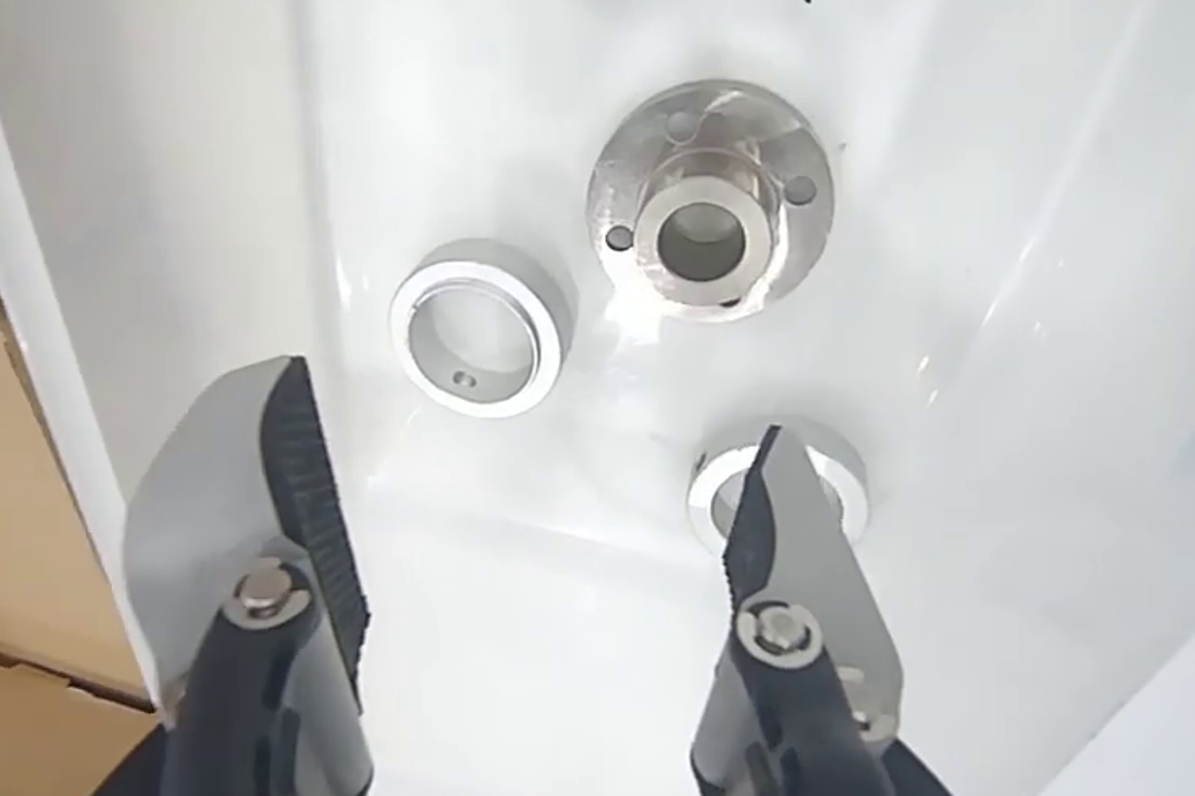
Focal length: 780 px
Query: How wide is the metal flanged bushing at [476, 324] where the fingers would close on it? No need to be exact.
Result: 50 millimeters
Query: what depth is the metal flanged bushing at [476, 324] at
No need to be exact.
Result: 222 millimeters
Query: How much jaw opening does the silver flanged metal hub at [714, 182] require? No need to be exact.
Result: 54 millimeters
